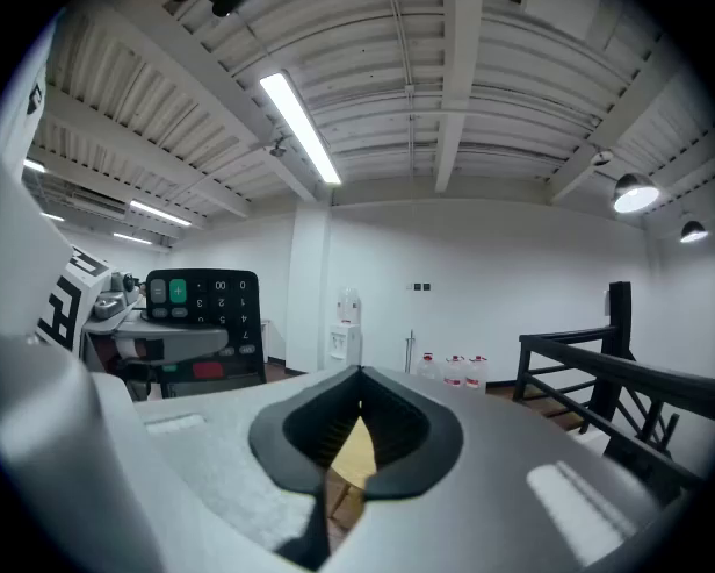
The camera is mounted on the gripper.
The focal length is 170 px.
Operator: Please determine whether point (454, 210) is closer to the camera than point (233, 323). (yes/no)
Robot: no
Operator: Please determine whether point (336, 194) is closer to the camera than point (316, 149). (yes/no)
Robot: no
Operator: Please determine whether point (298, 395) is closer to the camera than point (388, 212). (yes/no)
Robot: yes
